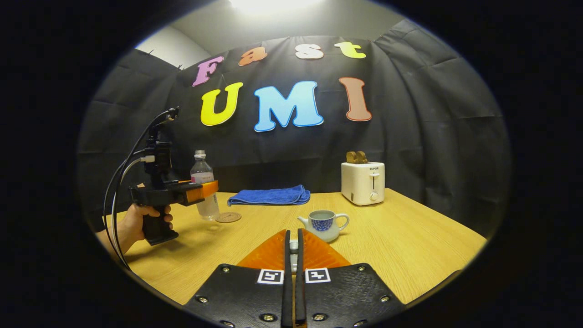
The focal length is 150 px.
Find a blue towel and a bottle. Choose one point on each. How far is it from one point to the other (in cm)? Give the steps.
Blue towel: at (288, 196), depth ≈ 57.5 cm
Bottle: at (201, 171), depth ≈ 30.4 cm
Offset across the image ≈ 23.9 cm
Depth offset = 57.5 − 30.4 = 27.1 cm
Distance = √(offset across the image² + depth offset²) = √(23.9² + 27.1²) = 36.1 cm
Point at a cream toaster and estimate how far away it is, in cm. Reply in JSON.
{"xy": [363, 176], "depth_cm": 43.0}
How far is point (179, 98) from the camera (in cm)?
71.2
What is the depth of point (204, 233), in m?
0.304
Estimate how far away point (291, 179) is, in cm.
70.3
